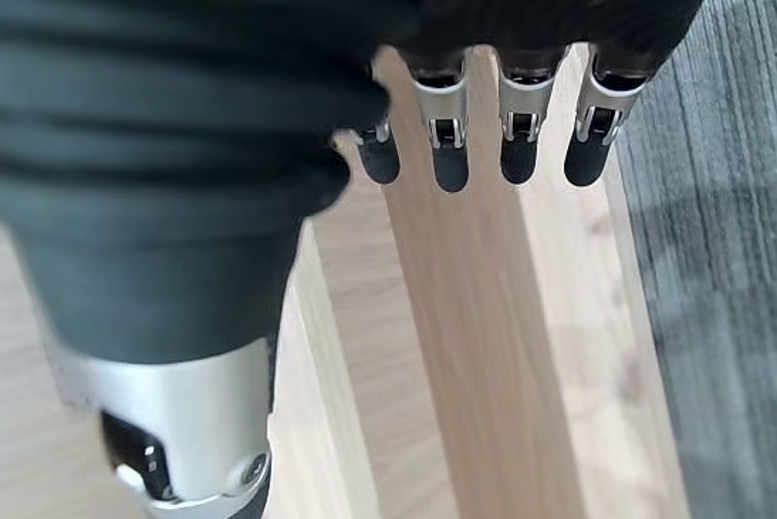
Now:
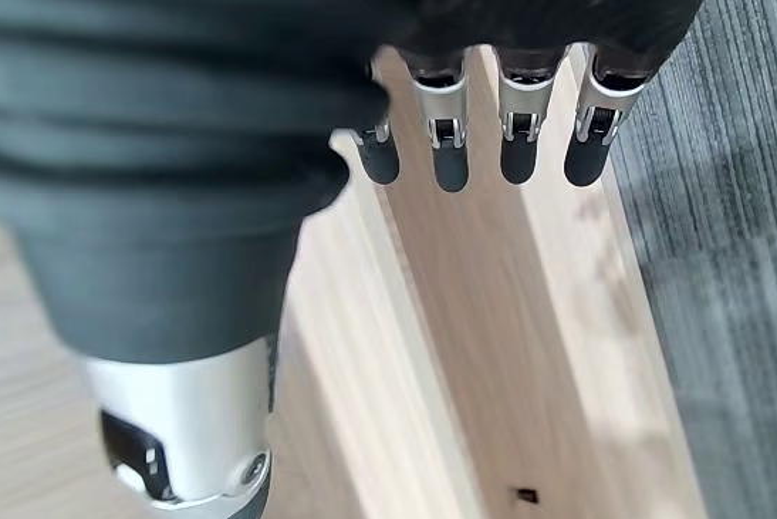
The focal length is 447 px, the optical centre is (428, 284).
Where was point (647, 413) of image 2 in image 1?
[642, 465]
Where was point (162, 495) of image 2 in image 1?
on the gripper
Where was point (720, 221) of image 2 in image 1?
[739, 260]
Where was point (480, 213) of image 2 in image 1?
[479, 231]
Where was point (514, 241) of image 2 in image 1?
[513, 263]
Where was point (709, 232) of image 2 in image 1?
[726, 271]
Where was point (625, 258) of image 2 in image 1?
[630, 288]
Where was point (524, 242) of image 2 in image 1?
[523, 265]
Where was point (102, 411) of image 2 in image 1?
on the gripper
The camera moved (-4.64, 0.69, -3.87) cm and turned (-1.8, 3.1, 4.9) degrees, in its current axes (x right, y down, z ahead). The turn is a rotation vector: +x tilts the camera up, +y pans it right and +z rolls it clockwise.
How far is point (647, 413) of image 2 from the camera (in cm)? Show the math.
In image 1: (642, 465)
Lens distortion: small
Corrected for the turn = (642, 465) rotated by (1.8, -3.1, -4.9) degrees = (624, 428)
Disparity in x = 624 - 647 = -23 px
Pixels from centre = 624 - 428 = 196 px
Depth = (focal length × move right - pixels from centre × move ahead) / disparity = (447 × (-4.64) - 196 × (-3.87)) / (-23) = (-2074.08 - (-758.52)) / (-23) = -1315.56 / (-23) = 57.2 cm
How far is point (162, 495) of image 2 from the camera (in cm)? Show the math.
In image 1: it moves with the camera, so can't triangulate
Estimated depth ≈ 6.5 cm
